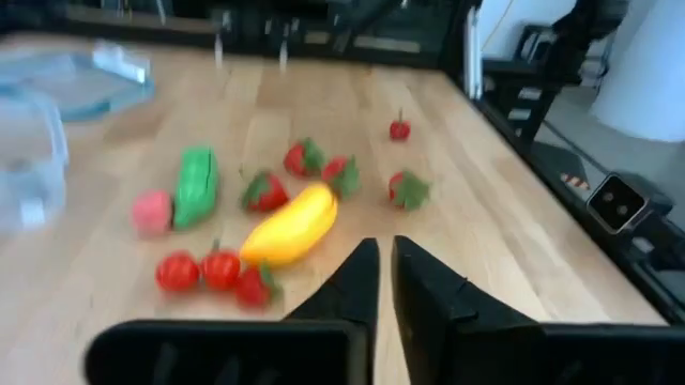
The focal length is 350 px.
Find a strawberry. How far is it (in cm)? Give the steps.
Pixel: (410, 190)
Edges: (391, 180), (422, 202)
Size in pixels = √((422 - 391)² + (202 - 180)²) = 38 px
Actual size ≈ 3.4 cm
Depth = focal length · actual size / size in pixels = 350 · 3.4 / 38 = 31.3 cm
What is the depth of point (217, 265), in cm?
21.7
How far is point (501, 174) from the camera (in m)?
0.393
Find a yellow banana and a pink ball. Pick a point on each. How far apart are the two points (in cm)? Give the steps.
Yellow banana: at (282, 240), depth ≈ 23.5 cm
Pink ball: at (153, 202), depth ≈ 24.8 cm
Difference in the image plane ≈ 9.9 cm
Depth difference = 24.8 - 23.5 = 1.3 cm
Distance = √(difference in the image plane² + depth difference²) = √(9.9² + 1.3²) = 10.0 cm
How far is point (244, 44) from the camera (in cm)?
58.9
